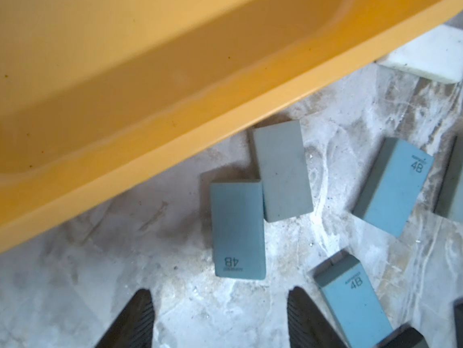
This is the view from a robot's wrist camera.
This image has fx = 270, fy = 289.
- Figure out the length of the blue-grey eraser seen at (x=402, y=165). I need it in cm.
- Best guess, 4.3 centimeters.
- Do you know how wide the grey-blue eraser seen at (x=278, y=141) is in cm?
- Probably around 2.4 centimeters.
